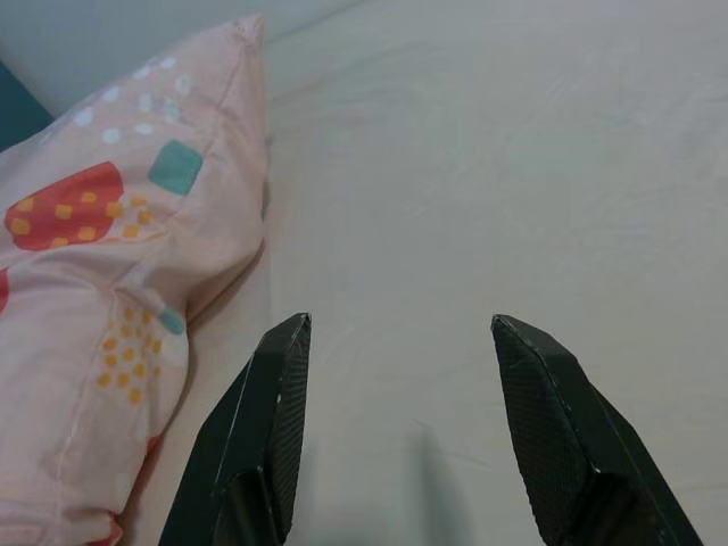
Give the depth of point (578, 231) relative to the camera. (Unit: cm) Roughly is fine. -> 25 centimetres
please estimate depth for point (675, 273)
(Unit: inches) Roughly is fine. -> 8 inches
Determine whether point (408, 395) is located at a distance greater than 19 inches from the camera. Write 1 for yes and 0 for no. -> 0
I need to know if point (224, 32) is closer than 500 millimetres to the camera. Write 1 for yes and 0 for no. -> 1
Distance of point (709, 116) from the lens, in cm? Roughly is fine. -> 28 centimetres
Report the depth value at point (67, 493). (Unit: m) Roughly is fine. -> 0.17 metres
